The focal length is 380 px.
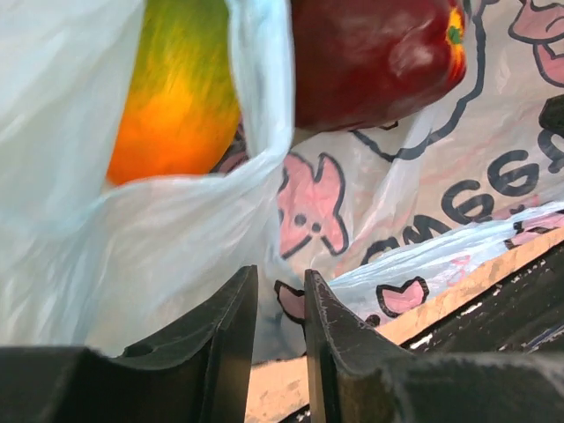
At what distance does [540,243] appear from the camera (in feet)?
0.913

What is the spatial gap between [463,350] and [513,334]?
46mm

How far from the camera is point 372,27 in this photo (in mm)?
144

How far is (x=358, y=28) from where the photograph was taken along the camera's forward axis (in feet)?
0.475

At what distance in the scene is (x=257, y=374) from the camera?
234 mm

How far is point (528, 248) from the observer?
0.276 meters

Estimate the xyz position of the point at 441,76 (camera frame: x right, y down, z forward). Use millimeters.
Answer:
(66, -56, 153)

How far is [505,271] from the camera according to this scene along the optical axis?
0.897 ft

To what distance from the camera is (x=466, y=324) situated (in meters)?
0.268

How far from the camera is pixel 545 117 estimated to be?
0.153m

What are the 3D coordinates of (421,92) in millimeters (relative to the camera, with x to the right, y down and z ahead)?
(60, -51, 159)

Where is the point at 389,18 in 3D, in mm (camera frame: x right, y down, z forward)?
(41, -74, 143)

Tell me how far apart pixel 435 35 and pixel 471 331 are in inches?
8.52

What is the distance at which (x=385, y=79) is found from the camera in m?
0.154
